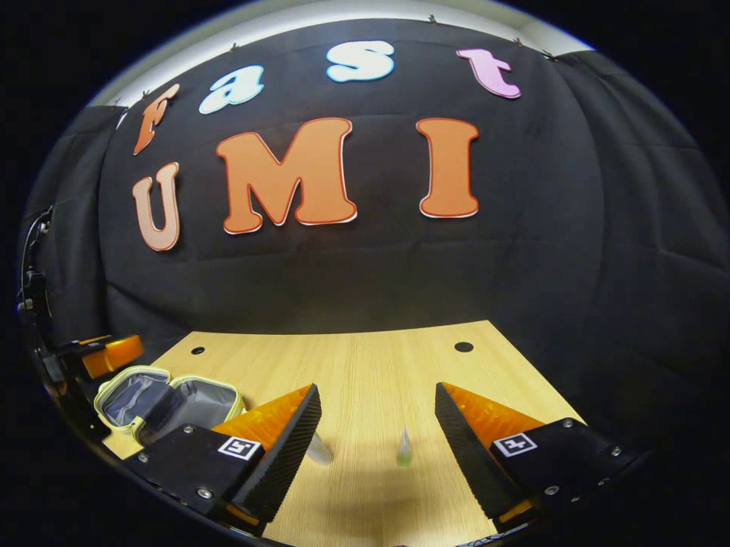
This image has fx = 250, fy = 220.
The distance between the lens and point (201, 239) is 59 centimetres.
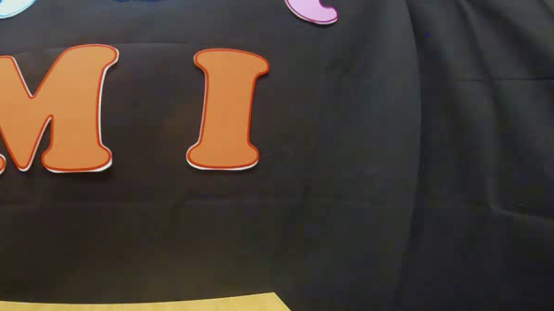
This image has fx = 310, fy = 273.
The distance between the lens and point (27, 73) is 45 centimetres.
